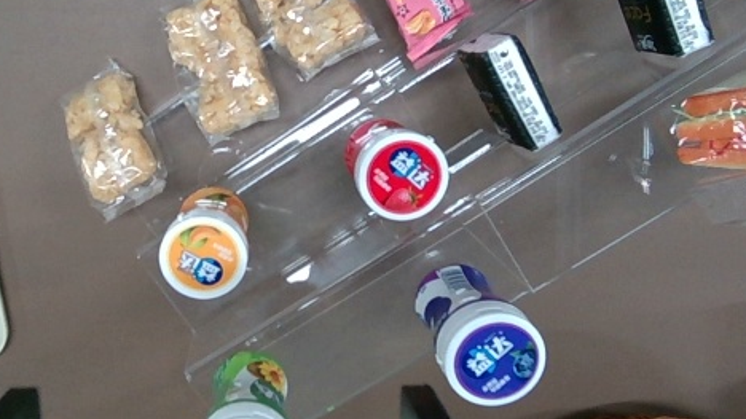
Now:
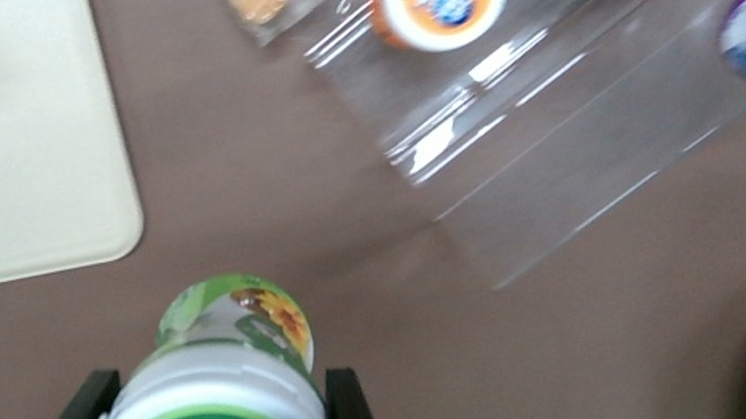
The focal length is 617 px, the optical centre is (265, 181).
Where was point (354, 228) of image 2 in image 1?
[185, 356]
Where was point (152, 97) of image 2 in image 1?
[23, 235]
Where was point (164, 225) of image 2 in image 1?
[28, 337]
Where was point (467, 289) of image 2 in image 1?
hidden
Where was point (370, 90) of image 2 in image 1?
hidden
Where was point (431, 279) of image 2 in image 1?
hidden
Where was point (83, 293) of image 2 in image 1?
out of view
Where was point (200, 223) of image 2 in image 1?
[57, 339]
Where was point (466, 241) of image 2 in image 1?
hidden
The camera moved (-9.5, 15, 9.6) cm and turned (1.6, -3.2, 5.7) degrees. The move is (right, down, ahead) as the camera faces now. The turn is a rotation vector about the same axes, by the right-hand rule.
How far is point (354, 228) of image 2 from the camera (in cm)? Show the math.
Same point in image 1: (185, 356)
Lens distortion: small
Without the rotation = (185, 356) rotated by (-1.6, 3.2, -5.7) degrees = (238, 379)
Disparity in y = 379 - 228 = 151 px
Pixels from centre = 379 - 181 = 198 px
Depth = (focal length · move down - pixels from centre · move ahead) / disparity = (617 · 15 - 198 · 9.6) / 151 = (9255 - 1900.8) / 151 = 7354.2 / 151 = 48.7 cm
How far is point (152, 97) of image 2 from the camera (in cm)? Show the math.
Same point in image 1: (23, 235)
Lens distortion: small
Without the rotation = (23, 235) rotated by (-1.6, 3.2, -5.7) degrees = (68, 273)
Disparity in y = 273 - 97 = 176 px
Pixels from centre = 273 - 181 = 92 px
Depth = (focal length · move down - pixels from centre · move ahead) / disparity = (617 · 15 - 92 · 9.6) / 176 = (9255 - 883.2) / 176 = 8371.8 / 176 = 47.6 cm
